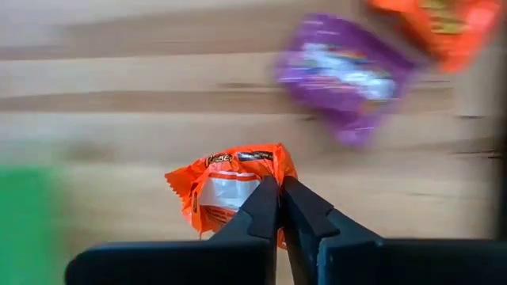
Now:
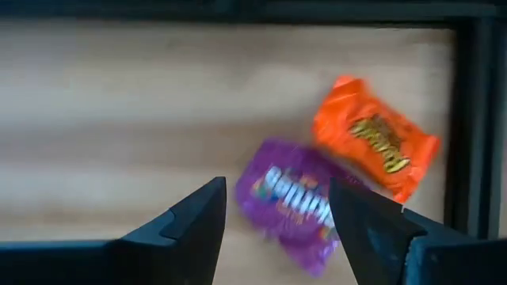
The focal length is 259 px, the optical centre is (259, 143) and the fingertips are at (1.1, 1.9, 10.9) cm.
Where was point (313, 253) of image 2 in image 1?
[357, 129]
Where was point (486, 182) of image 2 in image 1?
out of view
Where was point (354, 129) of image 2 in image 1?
out of view
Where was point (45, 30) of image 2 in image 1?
out of view
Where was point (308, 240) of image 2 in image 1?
[353, 114]
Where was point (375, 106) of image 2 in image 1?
out of view
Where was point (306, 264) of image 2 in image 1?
[350, 140]
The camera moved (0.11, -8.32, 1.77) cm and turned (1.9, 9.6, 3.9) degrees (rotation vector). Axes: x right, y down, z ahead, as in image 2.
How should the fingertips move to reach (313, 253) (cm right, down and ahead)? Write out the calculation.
In image 1: (357, 129)
Lens distortion: small
With the camera's turn undone = (357, 129) rotated by (-1.9, -9.6, -3.9) degrees = (309, 133)
Disparity in y = 133 − 253 = -120 px
Pixels from centre = 133 − 143 = -10 px
Depth = (focal length × move down − pixels from centre × move ahead) ÷ disparity = (259 × (-8.32) − (-10) × 1.77) ÷ (-120) = (-2154.88 − (-17.7)) ÷ (-120) = -2137.18 ÷ (-120) = 17.8 cm
Right of the camera = (x − centre x) × depth ÷ focal length = (313 − 259) × 17.8 ÷ 259 = 3.7 cm
Down from the camera = (y − centre y) × depth ÷ focal length = (253 − 143) × 17.8 ÷ 259 = 7.6 cm
Offset = (right, down, depth) − fingertips = (3.7, 7.6, 17.8) − (1.1, 1.9, 10.9) = (2.6, 5.7, 6.9) cm
If I closed now, would that point be between the fingertips? no
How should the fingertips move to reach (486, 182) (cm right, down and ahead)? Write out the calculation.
In image 1: out of view, so can't triangulate
Depth by eye ≈ 16.4 cm
Right of the camera ≈ 14.6 cm
Down from the camera ≈ 2.5 cm
Offset = (right, down, depth) − fingertips = (14.6, 2.5, 16.4) − (1.1, 1.9, 10.9) = (13.5, 0.6, 5.5) cm
If I closed now, would that point be between the fingertips? no
